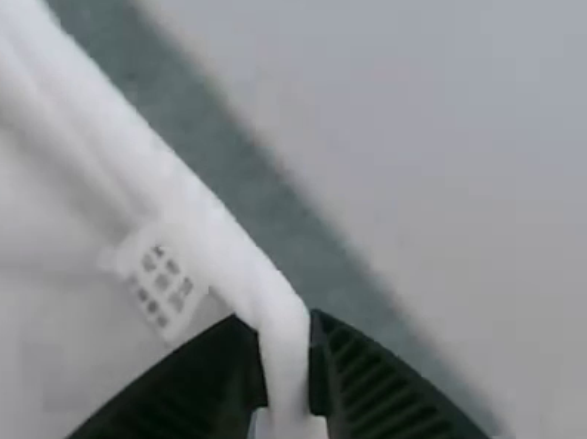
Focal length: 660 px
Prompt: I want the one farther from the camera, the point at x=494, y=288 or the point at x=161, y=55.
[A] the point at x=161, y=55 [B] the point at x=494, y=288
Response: B

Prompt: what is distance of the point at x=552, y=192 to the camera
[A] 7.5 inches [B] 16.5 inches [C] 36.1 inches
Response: B

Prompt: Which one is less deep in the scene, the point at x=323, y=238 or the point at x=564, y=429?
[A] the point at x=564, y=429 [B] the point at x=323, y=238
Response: B

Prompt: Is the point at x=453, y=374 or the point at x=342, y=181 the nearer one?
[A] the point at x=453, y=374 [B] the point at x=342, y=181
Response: B

